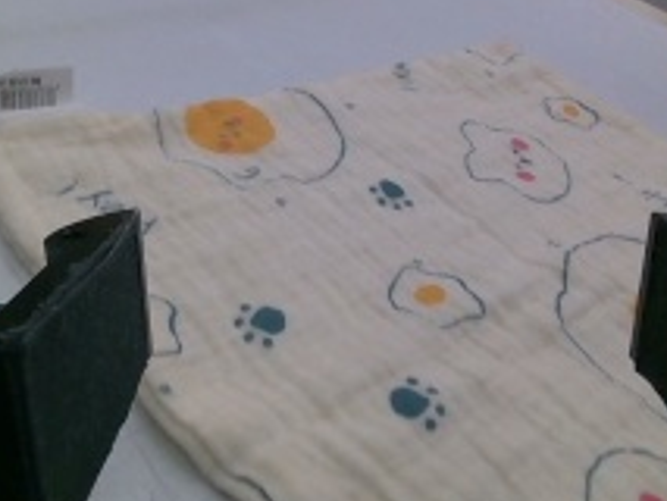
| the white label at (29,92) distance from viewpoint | 0.257 meters |
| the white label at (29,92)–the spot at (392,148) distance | 0.146 meters |
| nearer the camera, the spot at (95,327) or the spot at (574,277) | the spot at (95,327) |
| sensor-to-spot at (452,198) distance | 0.268 meters |
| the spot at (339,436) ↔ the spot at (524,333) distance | 0.077 meters |
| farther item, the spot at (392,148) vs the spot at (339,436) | the spot at (392,148) |
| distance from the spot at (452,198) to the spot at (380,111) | 0.065 meters |
